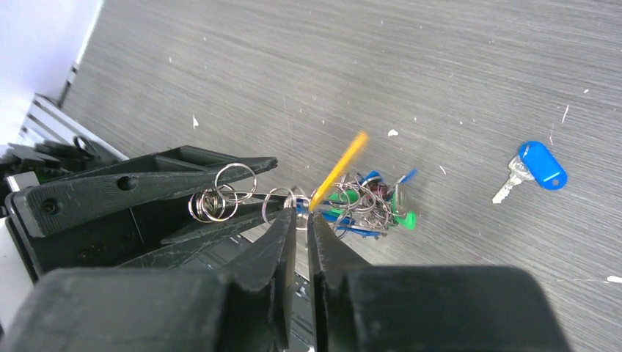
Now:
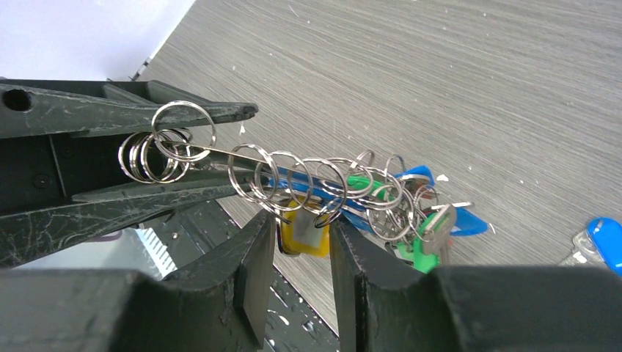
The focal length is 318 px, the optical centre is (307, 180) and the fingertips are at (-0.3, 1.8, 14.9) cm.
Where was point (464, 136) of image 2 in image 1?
[405, 90]
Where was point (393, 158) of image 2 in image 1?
[345, 122]
